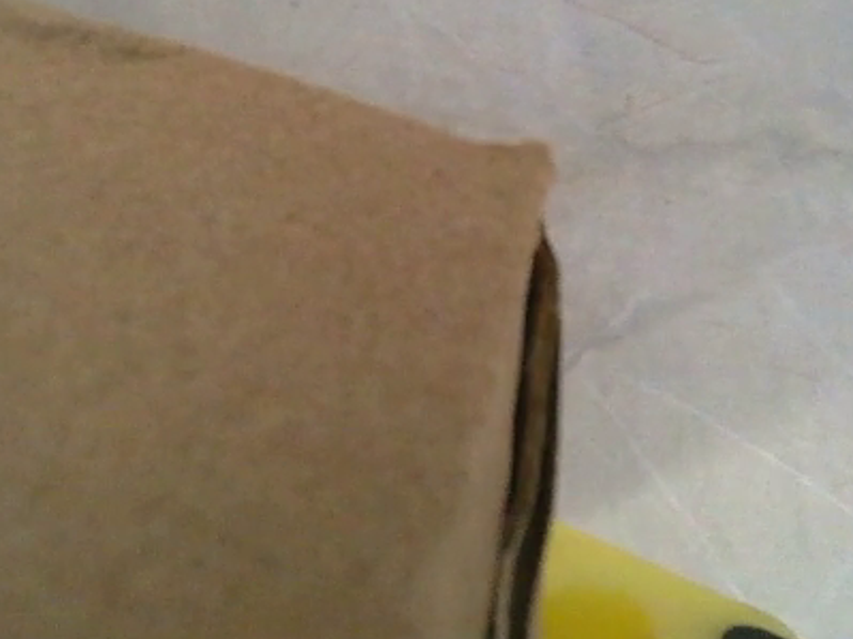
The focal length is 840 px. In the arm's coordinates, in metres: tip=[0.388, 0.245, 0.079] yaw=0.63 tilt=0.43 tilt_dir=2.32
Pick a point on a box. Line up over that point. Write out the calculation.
Box: pixel (150, 345)
Spot straight below the gripper: (449, 402)
Error right in the picture ≈ -0.036 m
Error up in the picture ≈ 0.020 m
Picture right, in the arm's axes = (cos(yaw), sin(yaw)) = (cos(0.63), sin(0.63)) = (0.808, 0.589)
Picture up, in the arm's axes = (-sin(yaw), cos(yaw)) = (-0.589, 0.808)
Move = error right × picture right + error up × picture up = -0.036 × (0.808, 0.589) + 0.020 × (-0.589, 0.808) = (-0.041, -0.005) m
Target = tip + move = (0.388, 0.245) + (-0.041, -0.005) = (0.347, 0.240) m
Distance to move = √((-0.041)² + (-0.005)²) = 0.041 m
Lined up before the move (within 0.02 m)? 0.041 ≥ 0.02, so no
